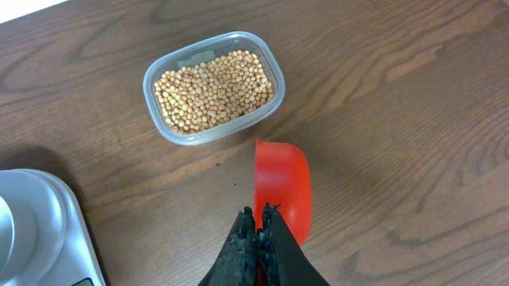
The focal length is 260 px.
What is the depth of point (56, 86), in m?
0.370
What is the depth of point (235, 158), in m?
0.352
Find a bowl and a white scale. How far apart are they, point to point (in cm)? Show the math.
Bowl: pixel (215, 47), depth ≈ 32.5 cm
White scale: pixel (62, 265), depth ≈ 28.9 cm
Difference across the image ≈ 31.0 cm
Depth difference = 32.5 - 28.9 = 3.6 cm
Straight-line distance = √(difference across the image² + depth difference²) = √(31.0² + 3.6²) = 31.2 cm
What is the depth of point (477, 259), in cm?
32.8
